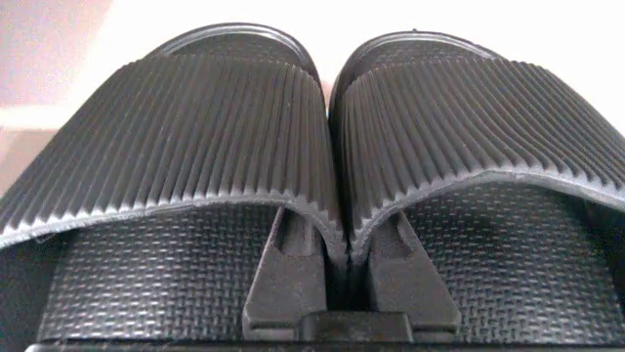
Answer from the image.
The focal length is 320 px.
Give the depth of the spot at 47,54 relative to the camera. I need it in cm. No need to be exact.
20 cm
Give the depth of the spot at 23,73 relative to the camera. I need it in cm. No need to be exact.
19 cm
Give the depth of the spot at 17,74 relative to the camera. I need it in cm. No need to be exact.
19 cm
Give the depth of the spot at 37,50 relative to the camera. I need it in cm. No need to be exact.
20 cm
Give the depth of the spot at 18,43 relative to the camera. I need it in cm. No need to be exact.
20 cm
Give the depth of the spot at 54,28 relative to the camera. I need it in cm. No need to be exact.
21 cm
